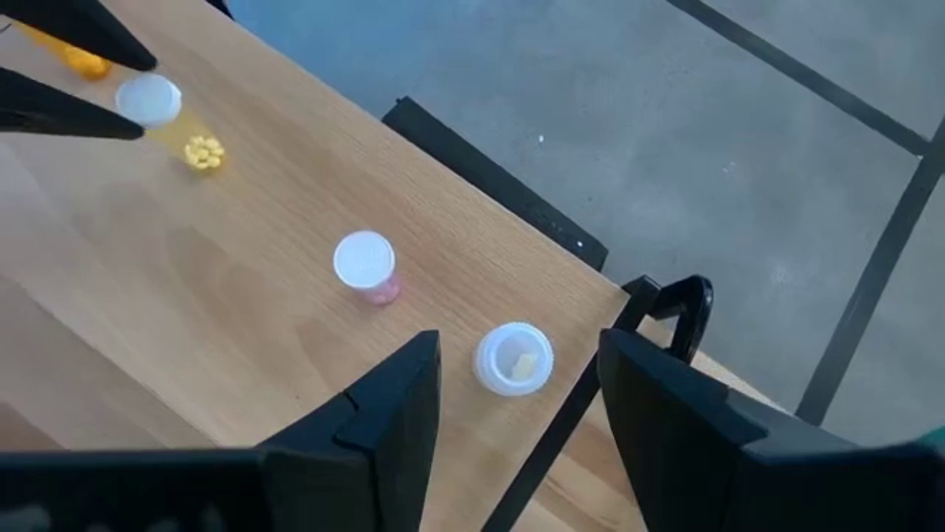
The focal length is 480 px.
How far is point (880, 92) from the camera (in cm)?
152.3
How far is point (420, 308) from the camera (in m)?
0.269
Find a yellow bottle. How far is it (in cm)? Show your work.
Location: (149, 98)
Endpoints: (127, 80), (221, 163)
Span in the image = sqrt((221 - 127)^2 + (163 - 80)^2) = 125 px
True span ≈ 6.3 cm
Depth = focal length * true span / span in the image = 480 * 6.3 / 125 = 24.2 cm
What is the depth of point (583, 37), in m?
1.486
